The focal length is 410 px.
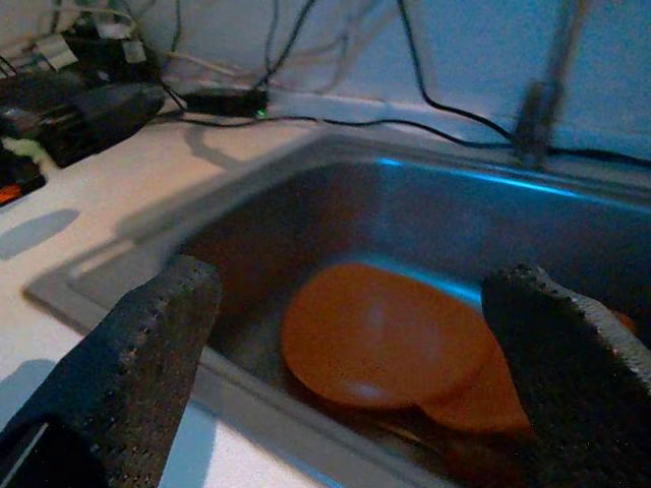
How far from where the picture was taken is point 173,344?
0.076 metres

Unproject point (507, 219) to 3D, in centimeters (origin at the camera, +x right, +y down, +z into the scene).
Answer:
(20.1, -2.3, 45.0)

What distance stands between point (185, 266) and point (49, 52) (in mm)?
796

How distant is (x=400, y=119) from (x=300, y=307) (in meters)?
0.288

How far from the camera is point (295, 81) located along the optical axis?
626 millimetres

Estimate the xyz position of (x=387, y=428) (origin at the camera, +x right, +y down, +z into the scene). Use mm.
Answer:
(59, 181, 391)

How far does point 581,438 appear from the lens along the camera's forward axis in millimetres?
69

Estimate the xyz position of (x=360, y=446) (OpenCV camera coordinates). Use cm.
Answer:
(1.6, 9.2, 18.0)

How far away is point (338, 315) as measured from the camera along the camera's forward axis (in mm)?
472

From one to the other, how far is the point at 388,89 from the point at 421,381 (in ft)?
1.245

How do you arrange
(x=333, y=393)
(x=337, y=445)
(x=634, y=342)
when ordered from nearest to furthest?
(x=634, y=342), (x=337, y=445), (x=333, y=393)

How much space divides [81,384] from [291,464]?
14.3 centimetres

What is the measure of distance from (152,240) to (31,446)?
305 mm

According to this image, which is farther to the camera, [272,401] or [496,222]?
[496,222]

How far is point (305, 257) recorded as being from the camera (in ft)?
1.697

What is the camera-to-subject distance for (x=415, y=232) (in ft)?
1.694

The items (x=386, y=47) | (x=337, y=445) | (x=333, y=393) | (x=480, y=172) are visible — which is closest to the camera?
(x=337, y=445)

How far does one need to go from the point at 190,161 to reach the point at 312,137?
163 mm

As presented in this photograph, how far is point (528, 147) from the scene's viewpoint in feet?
1.422

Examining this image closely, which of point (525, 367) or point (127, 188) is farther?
point (127, 188)

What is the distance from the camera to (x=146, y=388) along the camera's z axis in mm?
66

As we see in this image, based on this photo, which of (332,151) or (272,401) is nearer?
(272,401)

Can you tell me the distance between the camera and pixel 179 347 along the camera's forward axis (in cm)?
7.9
